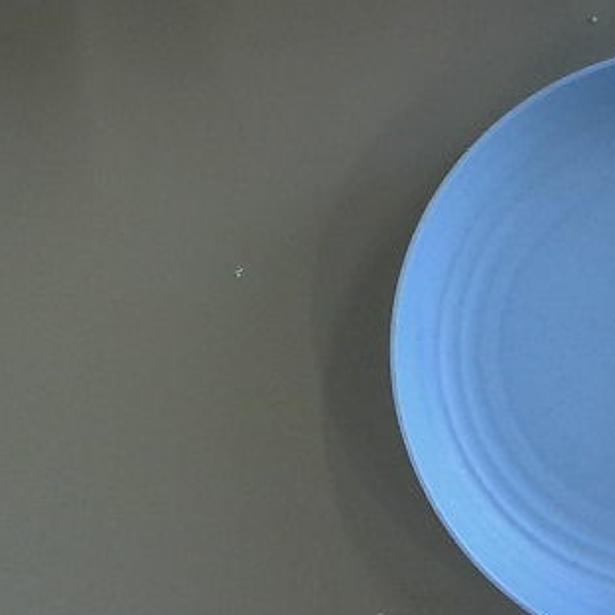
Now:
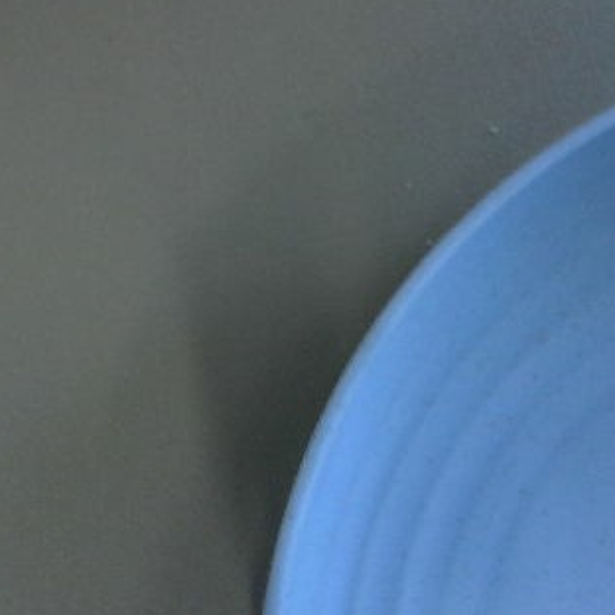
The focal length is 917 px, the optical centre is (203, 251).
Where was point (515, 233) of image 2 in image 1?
[516, 159]
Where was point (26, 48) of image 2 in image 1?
[295, 72]
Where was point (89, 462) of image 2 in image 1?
[316, 259]
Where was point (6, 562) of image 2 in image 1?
[277, 302]
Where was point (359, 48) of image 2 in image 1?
[449, 75]
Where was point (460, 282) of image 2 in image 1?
[489, 180]
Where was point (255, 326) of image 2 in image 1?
[395, 201]
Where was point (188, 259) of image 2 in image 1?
[365, 170]
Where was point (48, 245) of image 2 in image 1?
[301, 161]
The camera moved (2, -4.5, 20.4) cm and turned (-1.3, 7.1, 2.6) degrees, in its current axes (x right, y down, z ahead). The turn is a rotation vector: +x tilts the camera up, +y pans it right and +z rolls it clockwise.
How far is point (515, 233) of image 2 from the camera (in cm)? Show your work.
Same point in image 1: (516, 159)
Lens distortion: small
Without the rotation = (516, 159) rotated by (1.3, -7.1, -2.6) degrees = (390, 130)
Parallax in x = 390 − 515 = -125 px
Pixels from centre = 390 − 203 = 187 px
Depth = (focal length × move right − pixels from centre × move ahead) / parallax = (917 × 2 − 187 × 20.4) / (-125) = (1834 − 3814.8) / (-125) = -1980.8 / (-125) = 15.8 cm
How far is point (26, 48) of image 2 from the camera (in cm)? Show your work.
Same point in image 1: (295, 72)
Lens distortion: small
Without the rotation = (295, 72) rotated by (1.3, -7.1, -2.6) degrees = (173, 50)
Parallax in x = 173 − 26 = 147 px
Pixels from centre = 173 − 203 = -30 px
Depth = (focal length × move right − pixels from centre × move ahead) / parallax = (917 × 2 − (-30) × 20.4) / 147 = (1834 − (-612)) / 147 = 2446 / 147 = 16.6 cm
